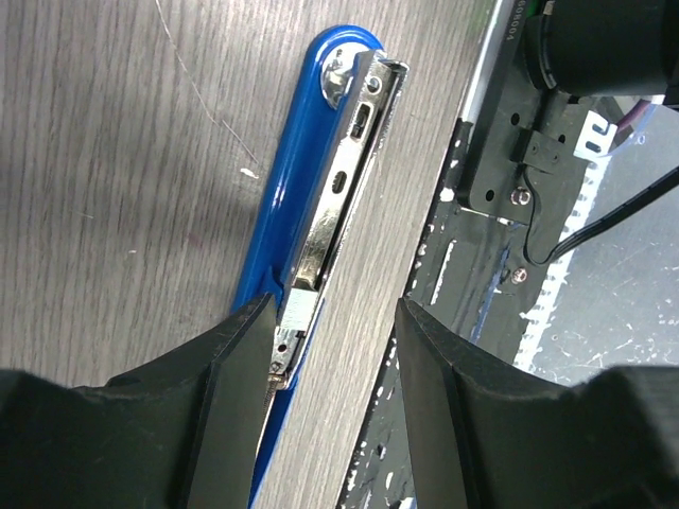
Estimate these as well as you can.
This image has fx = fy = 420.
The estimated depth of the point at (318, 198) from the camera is 15 centimetres.
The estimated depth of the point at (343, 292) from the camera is 21 centimetres.
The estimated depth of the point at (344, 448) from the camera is 24 centimetres.
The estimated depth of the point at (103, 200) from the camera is 15 centimetres.
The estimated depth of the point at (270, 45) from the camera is 16 centimetres.
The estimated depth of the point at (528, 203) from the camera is 24 centimetres.
